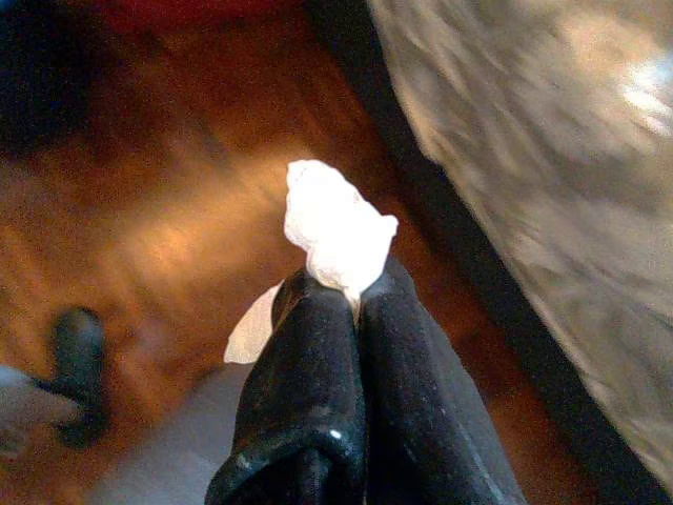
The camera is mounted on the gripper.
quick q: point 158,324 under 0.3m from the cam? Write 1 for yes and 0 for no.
0
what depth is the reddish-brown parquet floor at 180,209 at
0.640m
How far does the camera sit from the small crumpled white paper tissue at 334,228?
0.083m
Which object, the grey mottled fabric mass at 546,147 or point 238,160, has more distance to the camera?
point 238,160
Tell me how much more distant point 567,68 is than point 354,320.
0.199m
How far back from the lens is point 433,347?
0.066m
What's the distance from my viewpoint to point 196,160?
0.641m
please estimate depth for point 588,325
0.398m
